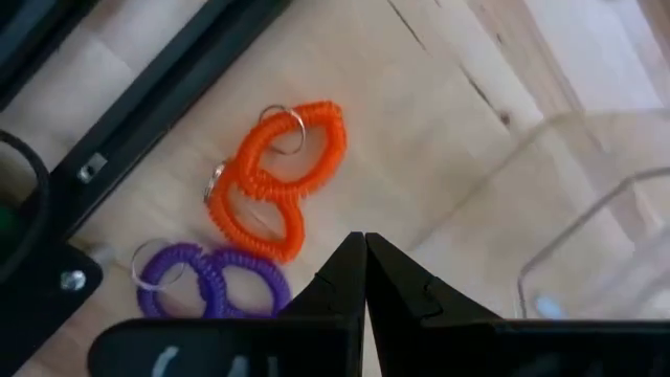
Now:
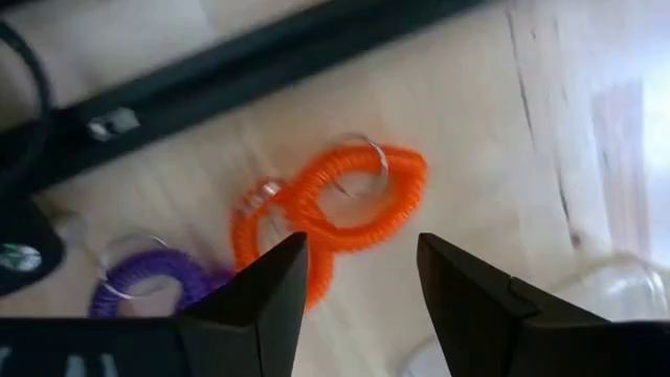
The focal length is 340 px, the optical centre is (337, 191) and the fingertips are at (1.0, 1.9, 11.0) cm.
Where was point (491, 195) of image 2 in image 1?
[409, 108]
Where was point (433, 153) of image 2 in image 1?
[342, 96]
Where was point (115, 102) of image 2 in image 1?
[85, 152]
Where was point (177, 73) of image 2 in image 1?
[118, 114]
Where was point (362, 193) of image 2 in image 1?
[299, 148]
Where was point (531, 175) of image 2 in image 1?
[437, 79]
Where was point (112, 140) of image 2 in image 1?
[94, 179]
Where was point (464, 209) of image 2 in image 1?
[391, 128]
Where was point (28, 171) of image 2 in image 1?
[52, 222]
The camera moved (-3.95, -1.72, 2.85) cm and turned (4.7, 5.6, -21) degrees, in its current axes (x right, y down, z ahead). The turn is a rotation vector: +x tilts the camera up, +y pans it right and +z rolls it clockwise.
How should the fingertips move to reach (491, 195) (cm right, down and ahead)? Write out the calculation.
Match in image 1: (409, 108)
Lens distortion: small
With the camera's turn undone = (409, 108) rotated by (-4.7, -5.6, 21) degrees = (394, 162)
Parallax in x = 394 - 491 = -97 px
Pixels from centre = 394 - 337 = 57 px
Depth = (focal length * move right - pixels from centre * move ahead) / parallax = (340 * (-3.95) - 57 * 2.85) / (-97) = (-1343 - 162.45) / (-97) = -1505.45 / (-97) = 15.5 cm
Right of the camera = (x - centre x) * depth / focal length = (491 - 337) * 15.5 / 340 = 7.0 cm
Down from the camera = (y - centre y) * depth / focal length = (195 - 191) * 15.5 / 340 = 0.2 cm
From the fingertips = (right, down, depth) - fingertips = (7.0, 0.2, 15.5) - (1.0, 1.9, 11.0) = (6.0, -1.7, 4.5) cm
If I closed now, would that point be between the fingertips? no
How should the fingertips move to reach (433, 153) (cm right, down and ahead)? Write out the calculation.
Match in image 1: (342, 96)
Lens distortion: small
With the camera's turn undone = (342, 96) rotated by (-4.7, -5.6, 21) degrees = (338, 127)
Parallax in x = 338 - 433 = -95 px
Pixels from centre = 338 - 337 = 1 px
Depth = (focal length * move right - pixels from centre * move ahead) / parallax = (340 * (-3.95) - 1 * 2.85) / (-95) = (-1343 - 2.85) / (-95) = -1345.85 / (-95) = 14.2 cm
Right of the camera = (x - centre x) * depth / focal length = (433 - 337) * 14.2 / 340 = 4.0 cm
Down from the camera = (y - centre y) * depth / focal length = (153 - 191) * 14.2 / 340 = -1.6 cm
From the fingertips = (right, down, depth) - fingertips = (4.0, -1.6, 14.2) - (1.0, 1.9, 11.0) = (3.0, -3.5, 3.2) cm
If I closed now, would that point be between the fingertips? no
